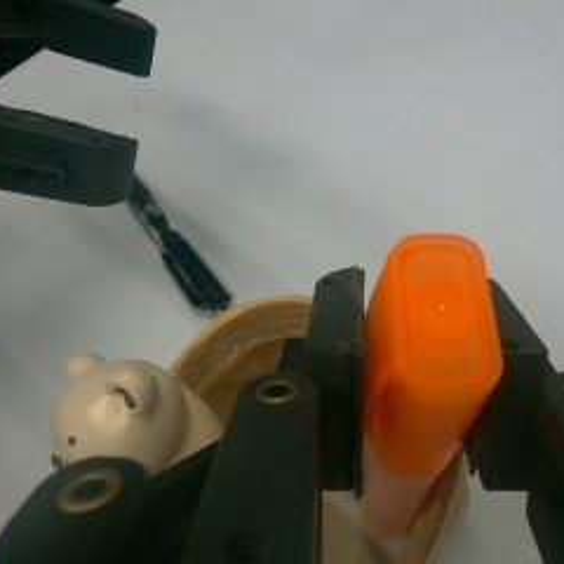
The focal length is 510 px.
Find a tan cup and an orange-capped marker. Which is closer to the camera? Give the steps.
Tan cup: pixel (238, 325), depth ≈ 12.7 cm
Orange-capped marker: pixel (433, 341), depth ≈ 7.3 cm
Comparison: 7.3 < 12.7
Closer to the camera: orange-capped marker
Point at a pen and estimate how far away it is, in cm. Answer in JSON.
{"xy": [172, 252], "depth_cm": 24.6}
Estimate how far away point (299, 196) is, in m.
0.26
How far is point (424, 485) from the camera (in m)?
0.09
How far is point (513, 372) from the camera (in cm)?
7.5
